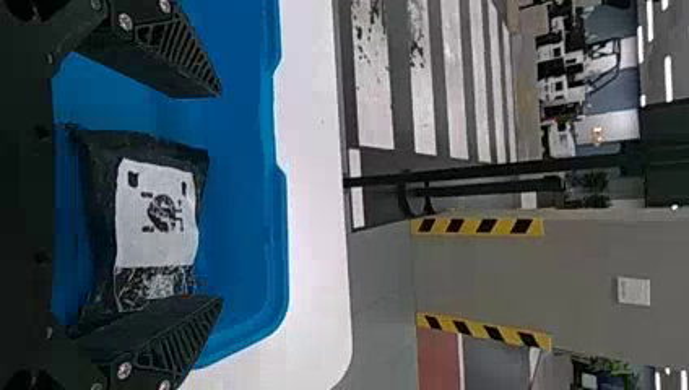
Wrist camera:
point [366, 286] vs the black packet near [153, 212] nearer: The black packet near [153, 212].
point [335, 124] depth estimate: 45 cm.
sensor-to-point [499, 246] distance: 205 cm.
point [450, 259] camera range: 221 cm.
point [499, 246] → the black packet near [153, 212] length: 210 cm.
